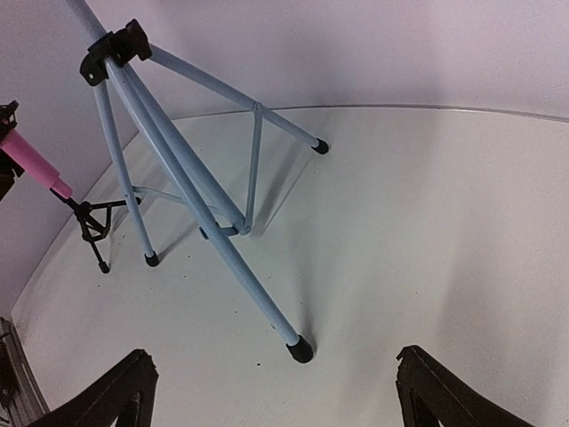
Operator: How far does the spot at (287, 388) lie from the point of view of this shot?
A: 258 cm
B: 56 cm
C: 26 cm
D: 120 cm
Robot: C
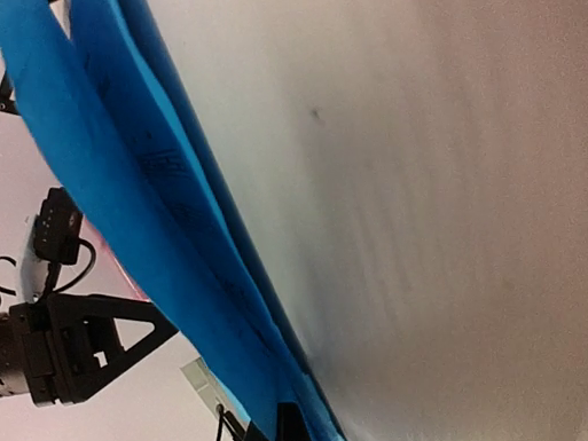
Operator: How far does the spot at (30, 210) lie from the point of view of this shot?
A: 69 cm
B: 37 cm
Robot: B
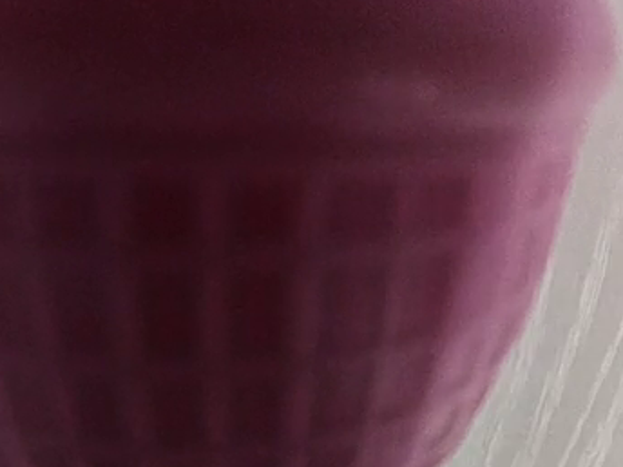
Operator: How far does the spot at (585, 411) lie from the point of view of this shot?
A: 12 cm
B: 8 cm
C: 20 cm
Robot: B
